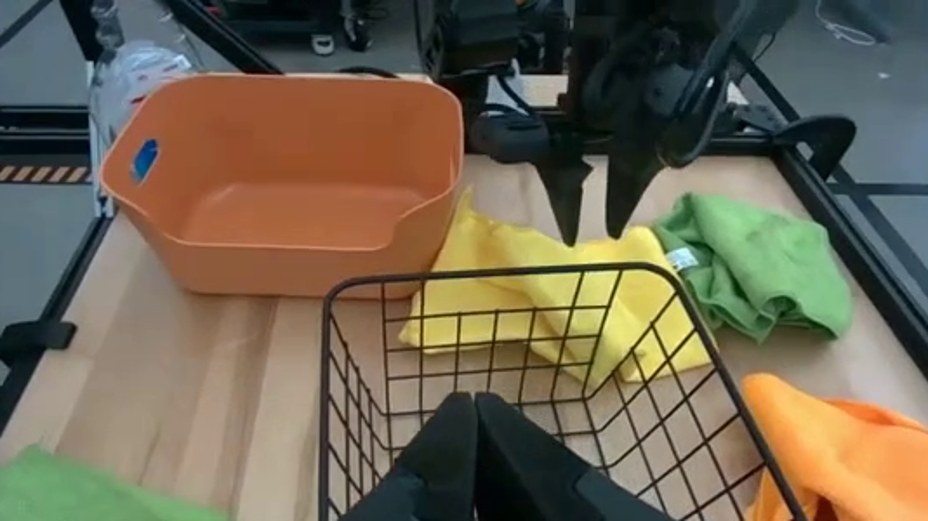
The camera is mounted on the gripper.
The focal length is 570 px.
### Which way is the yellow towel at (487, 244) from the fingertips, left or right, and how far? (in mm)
43 mm right.

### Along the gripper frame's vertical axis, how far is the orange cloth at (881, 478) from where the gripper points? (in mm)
177 mm down.

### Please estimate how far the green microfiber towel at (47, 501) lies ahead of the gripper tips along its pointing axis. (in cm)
About 19.2 cm.

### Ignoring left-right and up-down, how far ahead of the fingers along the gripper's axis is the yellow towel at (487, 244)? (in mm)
About 376 mm.

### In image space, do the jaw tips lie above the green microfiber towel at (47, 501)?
Yes.

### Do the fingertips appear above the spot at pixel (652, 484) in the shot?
Yes.

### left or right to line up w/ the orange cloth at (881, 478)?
Right.

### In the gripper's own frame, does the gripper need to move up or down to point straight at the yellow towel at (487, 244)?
Down.

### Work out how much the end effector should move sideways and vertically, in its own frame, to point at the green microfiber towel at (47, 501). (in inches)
9.8 in left, then 7.0 in down.

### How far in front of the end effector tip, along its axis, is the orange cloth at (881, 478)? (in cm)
About 21.4 cm.

